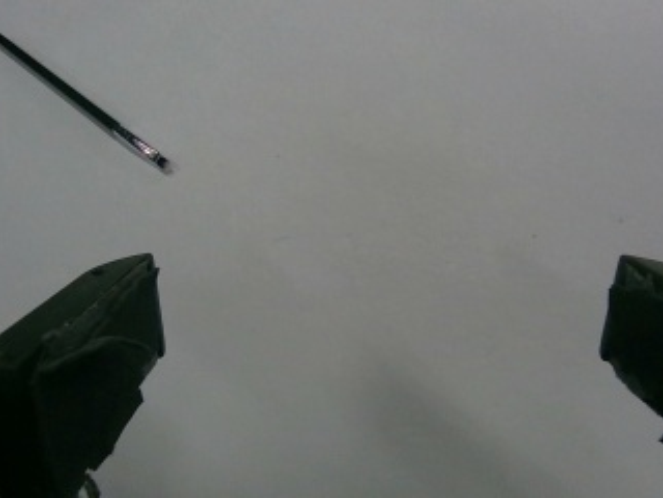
> Where along the depth axis is the point at (284, 30), counting from the camera?
248mm.
> Which is nearest the camera out of the point at (73, 133) and the point at (434, 301)?
The point at (434, 301).
> Find out if the point at (247, 254) is farther than 100mm from the camera
Answer yes or no.
Yes.
> What's the distance from my viewpoint to the point at (645, 330)?
76mm.
> So how far away from us is the point at (241, 177) in this picture?
198mm.
> How far into the scene is the point at (612, 254), counting from the camera?
173mm.
